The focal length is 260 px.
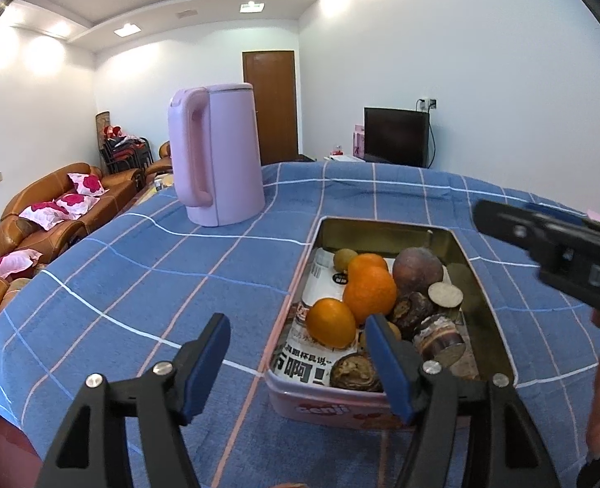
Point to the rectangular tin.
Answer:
(482, 284)

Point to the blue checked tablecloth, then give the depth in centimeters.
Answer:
[138,268], 26.8 centimeters

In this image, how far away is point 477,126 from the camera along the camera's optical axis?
1076 mm

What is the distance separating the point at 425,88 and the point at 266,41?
3.242 m

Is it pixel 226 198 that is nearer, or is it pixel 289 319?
pixel 289 319

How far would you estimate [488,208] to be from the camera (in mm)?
102

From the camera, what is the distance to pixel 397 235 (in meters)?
0.263

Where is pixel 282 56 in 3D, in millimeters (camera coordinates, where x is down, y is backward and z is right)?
(-3165, -3402, -282)

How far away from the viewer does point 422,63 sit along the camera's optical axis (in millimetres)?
1297

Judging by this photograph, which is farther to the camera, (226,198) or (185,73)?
(185,73)

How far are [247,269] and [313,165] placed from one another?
0.267 m

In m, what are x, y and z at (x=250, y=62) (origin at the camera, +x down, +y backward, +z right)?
(-2.971, -3.317, -0.786)

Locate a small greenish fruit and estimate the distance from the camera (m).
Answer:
[345, 258], 0.246 m

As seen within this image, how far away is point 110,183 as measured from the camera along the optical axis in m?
2.449

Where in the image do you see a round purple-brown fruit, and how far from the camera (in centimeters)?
(418, 270), 19.9 centimeters

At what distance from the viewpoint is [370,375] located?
5.19 inches

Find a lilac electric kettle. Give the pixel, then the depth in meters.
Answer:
[217, 156], 0.326 meters

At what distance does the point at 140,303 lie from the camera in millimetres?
216

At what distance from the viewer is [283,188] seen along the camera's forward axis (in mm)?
457

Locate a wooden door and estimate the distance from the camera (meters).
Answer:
[270,104], 3.760 meters

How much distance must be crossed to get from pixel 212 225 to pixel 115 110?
4.421 m

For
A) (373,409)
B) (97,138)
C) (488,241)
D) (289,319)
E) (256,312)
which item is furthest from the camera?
(97,138)

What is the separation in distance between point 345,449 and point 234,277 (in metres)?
0.190
